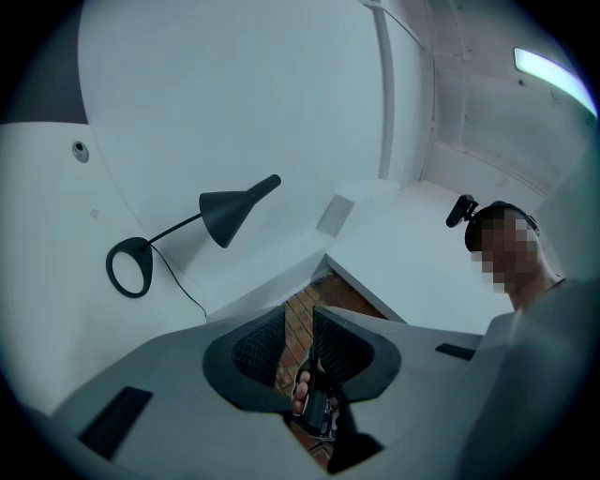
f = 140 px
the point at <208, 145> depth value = 33.9 cm
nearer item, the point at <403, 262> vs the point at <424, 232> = the point at <403, 262>
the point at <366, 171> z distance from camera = 78.2 cm
